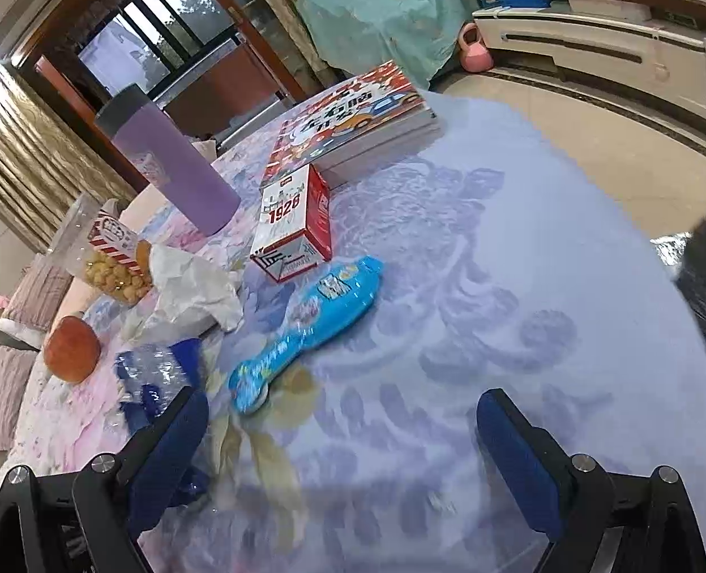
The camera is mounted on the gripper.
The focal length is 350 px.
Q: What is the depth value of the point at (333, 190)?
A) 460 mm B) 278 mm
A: B
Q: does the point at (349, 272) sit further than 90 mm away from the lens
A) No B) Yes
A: B
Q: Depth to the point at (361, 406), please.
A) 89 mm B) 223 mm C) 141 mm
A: C
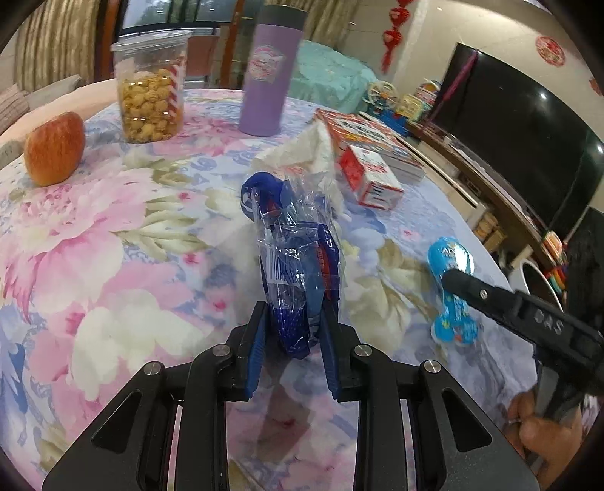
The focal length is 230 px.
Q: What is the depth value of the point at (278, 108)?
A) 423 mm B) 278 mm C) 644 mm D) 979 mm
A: B
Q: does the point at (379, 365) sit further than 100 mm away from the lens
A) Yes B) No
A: B
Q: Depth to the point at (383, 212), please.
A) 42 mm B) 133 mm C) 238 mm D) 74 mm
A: C
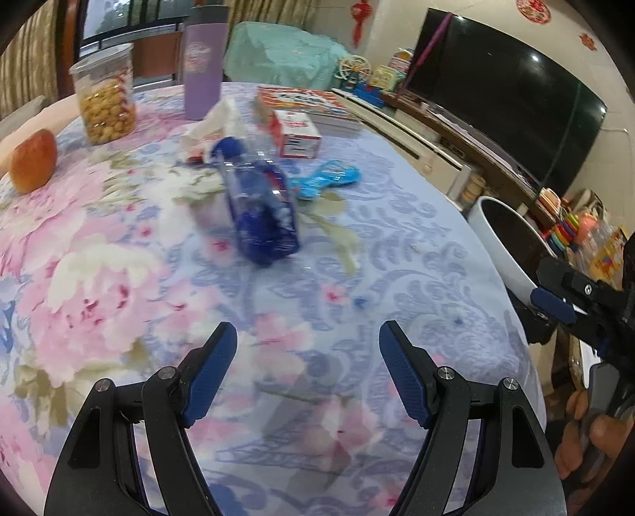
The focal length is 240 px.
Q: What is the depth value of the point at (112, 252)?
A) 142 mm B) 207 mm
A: A
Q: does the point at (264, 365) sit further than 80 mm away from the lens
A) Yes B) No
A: A
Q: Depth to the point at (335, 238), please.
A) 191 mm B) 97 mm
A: A
